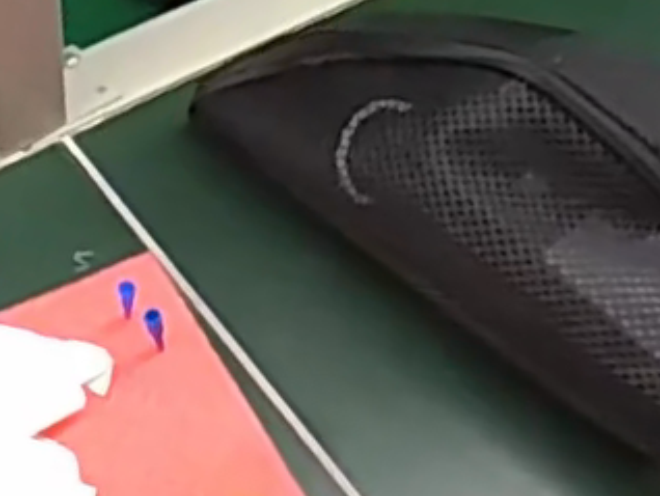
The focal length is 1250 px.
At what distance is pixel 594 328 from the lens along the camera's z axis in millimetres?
458

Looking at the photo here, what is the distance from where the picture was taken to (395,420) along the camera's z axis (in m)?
0.491

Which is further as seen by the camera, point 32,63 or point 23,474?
point 32,63

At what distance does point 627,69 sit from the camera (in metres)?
0.508

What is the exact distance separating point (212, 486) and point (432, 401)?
0.100m

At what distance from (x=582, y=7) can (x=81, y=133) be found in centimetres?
26.0

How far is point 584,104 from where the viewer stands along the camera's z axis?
1.542 ft

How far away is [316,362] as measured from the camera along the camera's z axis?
499mm

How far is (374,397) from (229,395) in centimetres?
6.2

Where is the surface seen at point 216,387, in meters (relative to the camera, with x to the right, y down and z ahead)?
(-0.043, 0.053, 0.469)

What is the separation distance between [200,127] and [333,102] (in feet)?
0.203

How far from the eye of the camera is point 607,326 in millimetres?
456

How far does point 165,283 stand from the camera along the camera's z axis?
0.499 m

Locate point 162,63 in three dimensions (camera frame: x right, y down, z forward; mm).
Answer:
(-77, -84, 577)

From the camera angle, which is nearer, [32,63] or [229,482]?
[229,482]

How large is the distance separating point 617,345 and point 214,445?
0.488ft

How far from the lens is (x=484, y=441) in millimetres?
490

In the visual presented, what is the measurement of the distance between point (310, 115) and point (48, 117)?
0.114 meters

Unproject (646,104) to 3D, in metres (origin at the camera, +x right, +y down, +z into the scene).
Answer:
(0.118, -0.053, 0.492)

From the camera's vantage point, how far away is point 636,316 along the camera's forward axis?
45.6 cm
